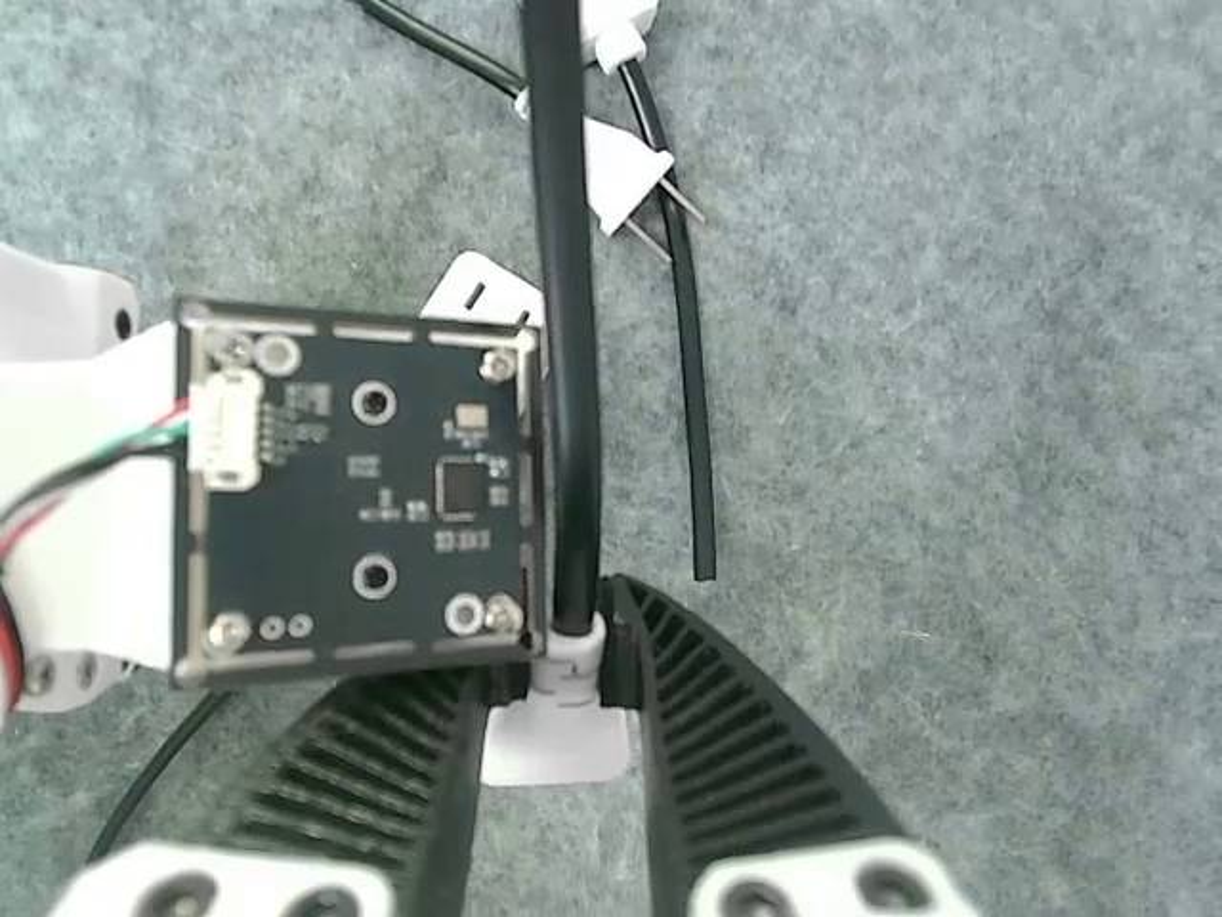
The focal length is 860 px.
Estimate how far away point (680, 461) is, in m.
0.22
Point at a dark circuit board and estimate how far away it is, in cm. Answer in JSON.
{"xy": [358, 535], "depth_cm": 9.9}
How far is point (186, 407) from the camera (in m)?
0.09
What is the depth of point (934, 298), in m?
0.23
